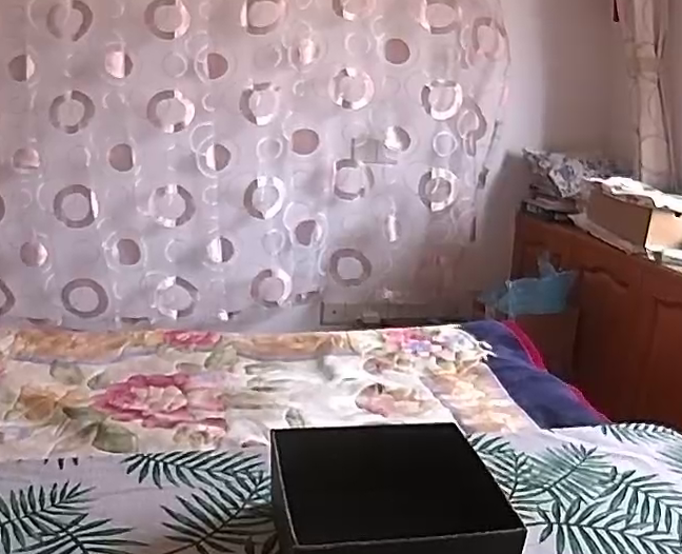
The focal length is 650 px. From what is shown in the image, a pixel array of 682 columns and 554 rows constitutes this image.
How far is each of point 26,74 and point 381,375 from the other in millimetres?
1511

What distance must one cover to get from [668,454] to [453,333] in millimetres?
1143

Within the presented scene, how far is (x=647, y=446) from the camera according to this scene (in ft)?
1.752

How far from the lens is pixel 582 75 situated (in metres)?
2.390

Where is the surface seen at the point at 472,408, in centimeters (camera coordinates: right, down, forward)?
(26.4, 25.4, 125.9)

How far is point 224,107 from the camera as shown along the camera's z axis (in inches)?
82.87

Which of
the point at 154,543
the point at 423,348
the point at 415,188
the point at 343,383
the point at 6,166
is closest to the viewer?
the point at 154,543

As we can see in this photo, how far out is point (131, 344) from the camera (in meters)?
1.455

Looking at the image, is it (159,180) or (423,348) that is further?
(159,180)

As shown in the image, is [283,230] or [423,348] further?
[283,230]

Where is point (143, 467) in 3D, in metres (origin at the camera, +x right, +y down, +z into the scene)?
(-0.148, 0.140, 0.454)

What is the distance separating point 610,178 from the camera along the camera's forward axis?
2.144 meters

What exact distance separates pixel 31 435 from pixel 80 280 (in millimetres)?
1174

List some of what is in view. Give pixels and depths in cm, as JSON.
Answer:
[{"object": "empty black box", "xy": [392, 520], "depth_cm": 40.4}]

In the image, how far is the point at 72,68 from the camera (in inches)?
76.30

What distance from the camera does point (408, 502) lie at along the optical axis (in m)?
0.418

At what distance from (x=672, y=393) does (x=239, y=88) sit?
162.5 centimetres

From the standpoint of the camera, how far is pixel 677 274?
1.630 meters
